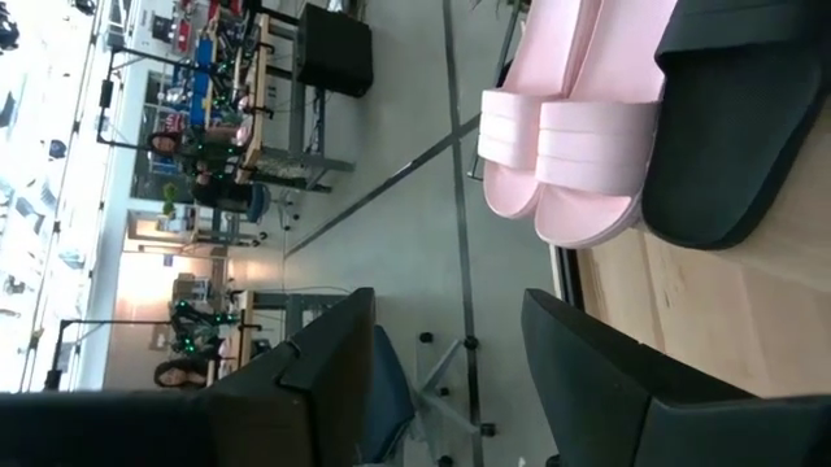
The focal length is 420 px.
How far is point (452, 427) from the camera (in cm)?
208.9
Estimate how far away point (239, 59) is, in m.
3.52
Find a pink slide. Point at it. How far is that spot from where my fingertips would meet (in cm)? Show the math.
Where the fingertips would meet: pixel (457, 310), depth ≈ 11.0 cm
Pink slide: pixel (595, 125), depth ≈ 32.1 cm
Ahead = object depth - fingertip depth = 32.1 - 11.0 = 21.1 cm
Right of the fingertips ≈ 12.6 cm
Down from the fingertips ≈ -10.5 cm
Distance = √(ahead² + right² + down²) = √(21.1² + 12.6² + (-10.5)²) = 26.7 cm
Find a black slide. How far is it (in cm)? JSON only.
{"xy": [743, 56], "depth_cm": 26.2}
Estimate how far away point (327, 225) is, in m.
4.00
